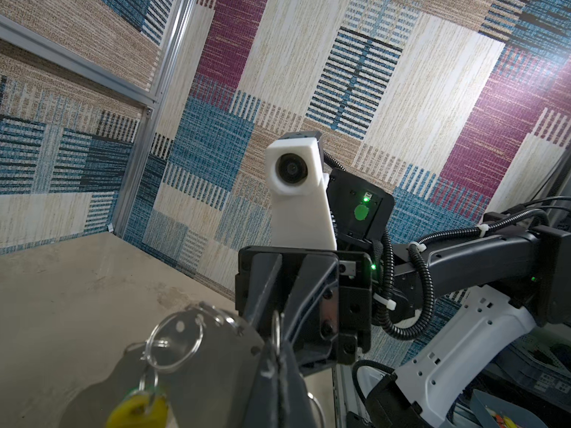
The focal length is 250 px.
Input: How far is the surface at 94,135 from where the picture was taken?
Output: roughly 59.0cm
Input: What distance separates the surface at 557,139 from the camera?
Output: roughly 60.1cm
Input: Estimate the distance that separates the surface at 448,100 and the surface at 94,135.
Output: roughly 86.3cm
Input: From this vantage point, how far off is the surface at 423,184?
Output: roughly 64.5cm
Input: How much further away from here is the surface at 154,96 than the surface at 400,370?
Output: roughly 27.3cm
